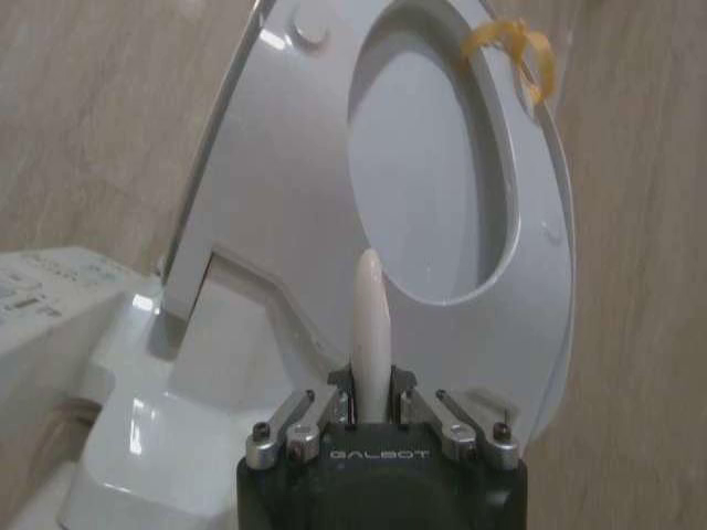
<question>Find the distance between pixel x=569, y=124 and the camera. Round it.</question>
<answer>Approximately 35 inches.</answer>
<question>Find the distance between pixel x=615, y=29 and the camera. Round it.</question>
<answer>Approximately 34 inches.</answer>
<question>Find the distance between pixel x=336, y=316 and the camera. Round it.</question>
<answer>Approximately 12 inches.</answer>
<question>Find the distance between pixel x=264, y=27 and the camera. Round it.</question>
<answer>Approximately 12 inches.</answer>
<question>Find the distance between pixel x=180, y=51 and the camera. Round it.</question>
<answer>Approximately 24 inches.</answer>
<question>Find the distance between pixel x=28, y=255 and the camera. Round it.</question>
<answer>Approximately 10 inches.</answer>
